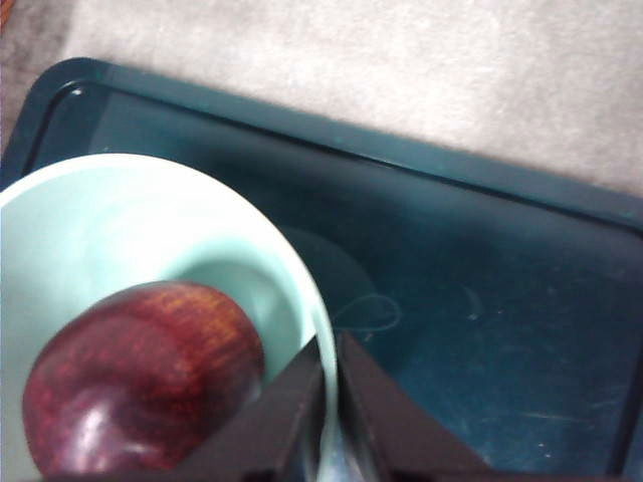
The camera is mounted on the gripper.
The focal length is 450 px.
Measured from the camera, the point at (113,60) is 20 cm away.
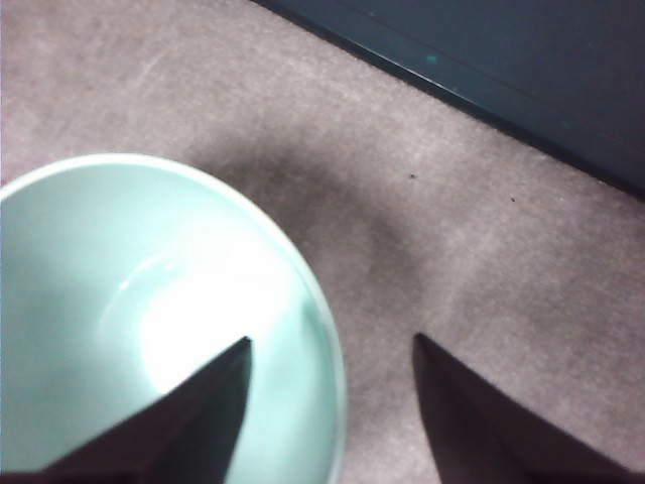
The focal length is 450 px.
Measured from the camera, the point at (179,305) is 17 cm away.
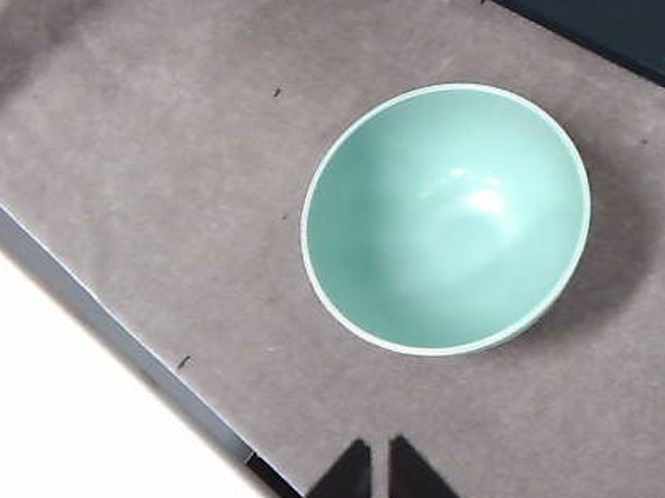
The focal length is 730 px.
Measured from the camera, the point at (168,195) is 42 cm away.
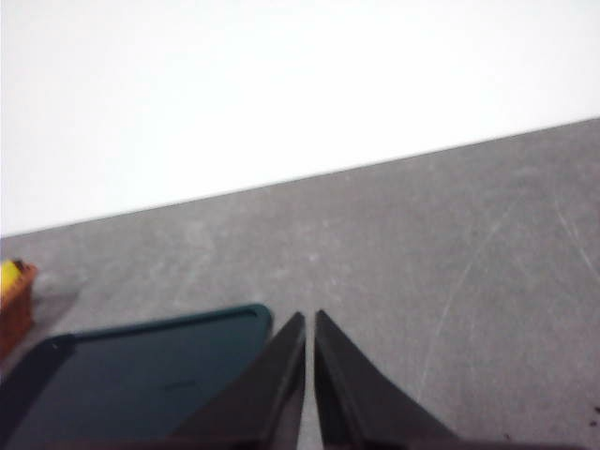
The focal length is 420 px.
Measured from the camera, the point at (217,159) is 72 cm away.
